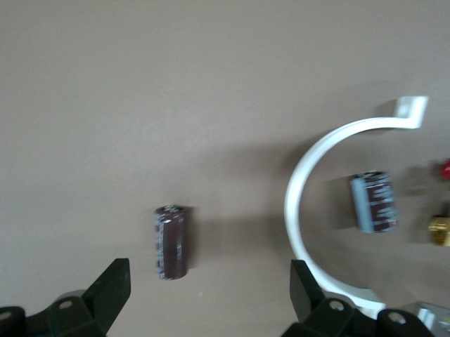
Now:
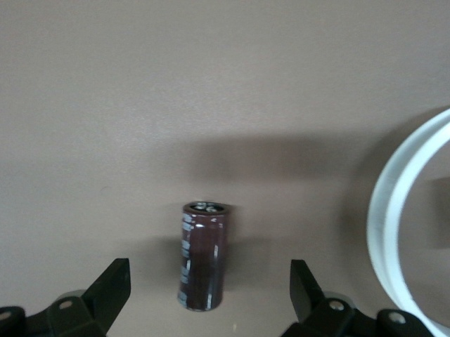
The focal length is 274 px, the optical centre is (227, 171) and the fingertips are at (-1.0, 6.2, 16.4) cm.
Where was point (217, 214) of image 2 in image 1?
[179, 212]
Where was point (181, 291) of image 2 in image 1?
[157, 266]
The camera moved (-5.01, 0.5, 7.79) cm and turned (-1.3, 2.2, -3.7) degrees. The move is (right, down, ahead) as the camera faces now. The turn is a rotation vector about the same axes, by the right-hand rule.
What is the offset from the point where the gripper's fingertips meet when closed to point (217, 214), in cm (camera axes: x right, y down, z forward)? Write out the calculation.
Match in image 1: (179, 212)
Lens distortion: small
Without the rotation = (179, 212) rotated by (1.3, -2.2, 3.7) degrees = (166, 202)
Disparity in x = 166 − 217 = -51 px
Pixels from centre = 166 − 227 = -61 px
Depth = (focal length × move right − pixels from centre × move ahead) ÷ disparity = (274 × (-5.01) − (-61) × 7.79) ÷ (-51) = (-1372.74 − (-475.19)) ÷ (-51) = -897.55 ÷ (-51) = 17.6 cm
Right of the camera = (x − centre x) × depth ÷ focal length = (217 − 227) × 17.6 ÷ 274 = -0.6 cm
Down from the camera = (y − centre y) × depth ÷ focal length = (214 − 171) × 17.6 ÷ 274 = 2.8 cm
From the fingertips = (right, down, depth) − fingertips = (-0.6, 2.8, 17.6) − (-1.0, 6.2, 16.4) = (0.4, -3.4, 1.2) cm
Would the fingertips close on that exact spot? no
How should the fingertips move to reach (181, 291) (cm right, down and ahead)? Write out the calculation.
Match in image 1: (157, 266)
Lens distortion: small
Without the rotation = (157, 266) rotated by (1.3, -2.2, 3.7) degrees = (140, 255)
Disparity in x = 140 − 181 = -41 px
Pixels from centre = 140 − 227 = -87 px
Depth = (focal length × move right − pixels from centre × move ahead) ÷ disparity = (274 × (-5.01) − (-87) × 7.79) ÷ (-41) = (-1372.74 − (-677.73)) ÷ (-41) = -695.01 ÷ (-41) = 17.0 cm
Right of the camera = (x − centre x) × depth ÷ focal length = (181 − 227) × 17.0 ÷ 274 = -2.9 cm
Down from the camera = (y − centre y) × depth ÷ focal length = (291 − 171) × 17.0 ÷ 274 = 7.4 cm
From the fingertips = (right, down, depth) − fingertips = (-2.9, 7.4, 17.0) − (-1.0, 6.2, 16.4) = (-1.9, 1.2, 0.6) cm
Would the fingertips close on that exact spot? maybe
